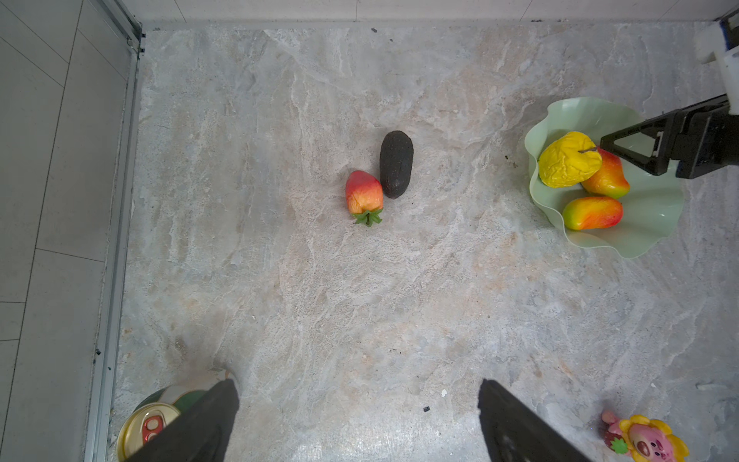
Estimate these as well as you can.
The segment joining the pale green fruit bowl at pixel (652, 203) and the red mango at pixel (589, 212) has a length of 10.1 cm.
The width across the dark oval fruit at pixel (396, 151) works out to 4.6 cm.
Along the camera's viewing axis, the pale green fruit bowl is 38.9 cm out.
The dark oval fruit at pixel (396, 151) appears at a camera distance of 37.0 cm.
